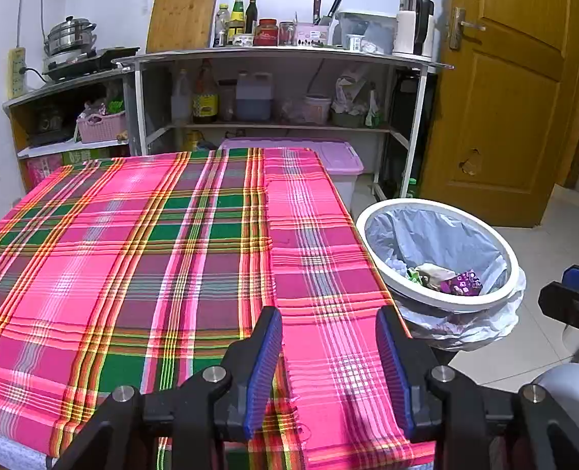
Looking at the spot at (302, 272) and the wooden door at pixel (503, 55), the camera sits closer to the spot at (302, 272).
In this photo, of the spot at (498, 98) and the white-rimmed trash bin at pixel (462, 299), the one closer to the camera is the white-rimmed trash bin at pixel (462, 299).
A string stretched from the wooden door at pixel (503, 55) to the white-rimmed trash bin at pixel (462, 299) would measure 121.8 centimeters.
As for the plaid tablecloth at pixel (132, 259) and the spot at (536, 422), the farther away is the plaid tablecloth at pixel (132, 259).
